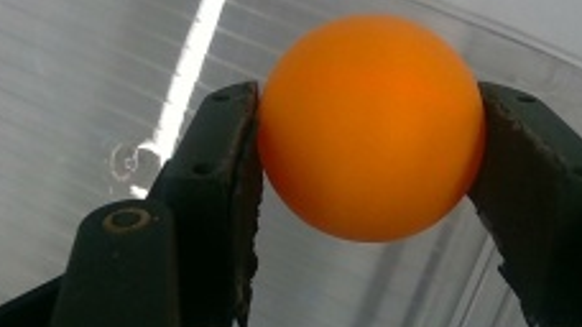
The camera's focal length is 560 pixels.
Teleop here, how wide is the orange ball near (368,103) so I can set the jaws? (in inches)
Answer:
1.3
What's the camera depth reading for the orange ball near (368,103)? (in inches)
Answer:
3.0
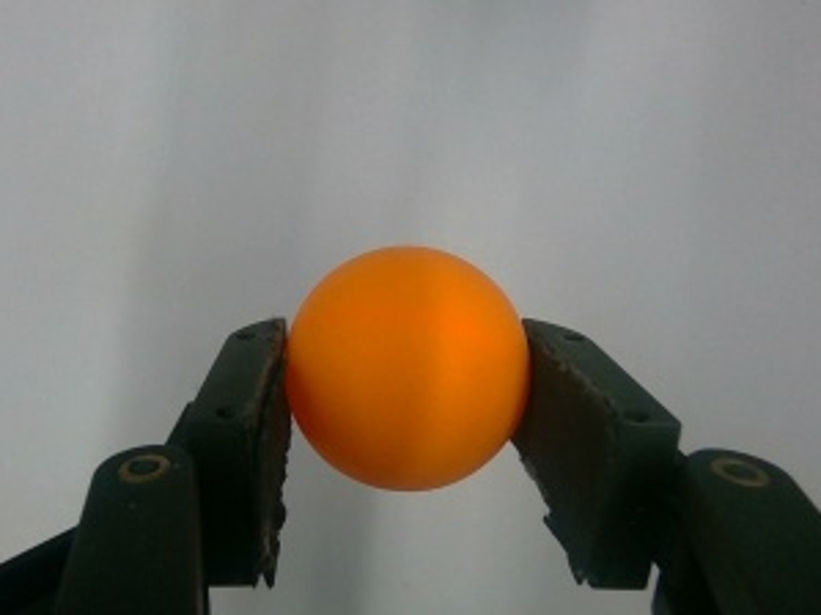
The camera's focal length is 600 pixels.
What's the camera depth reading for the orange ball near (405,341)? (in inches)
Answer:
3.0
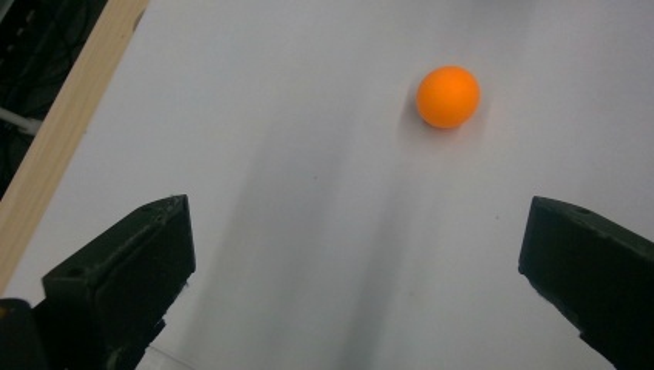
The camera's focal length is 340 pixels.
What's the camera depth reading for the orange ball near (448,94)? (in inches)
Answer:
8.2
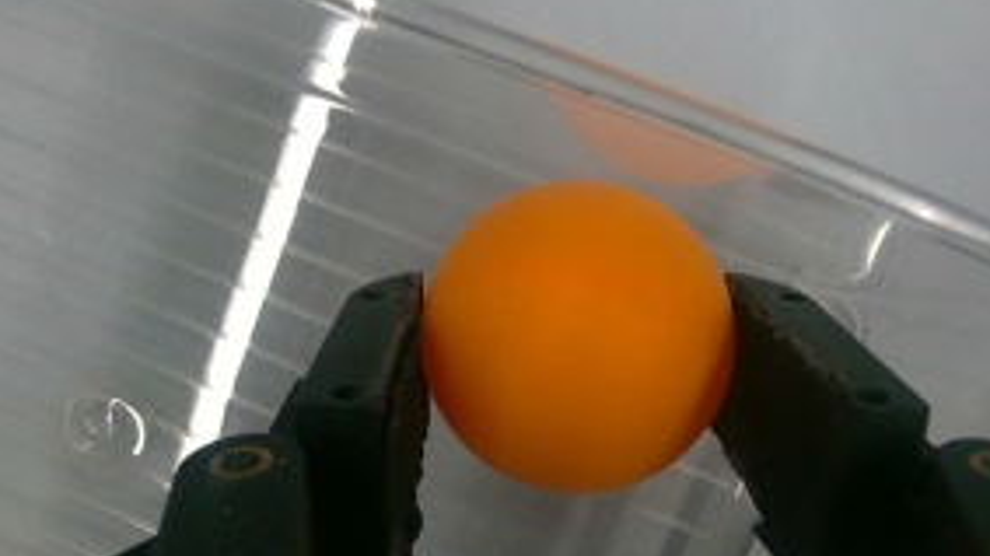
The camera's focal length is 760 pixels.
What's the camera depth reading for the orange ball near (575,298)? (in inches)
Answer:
3.0
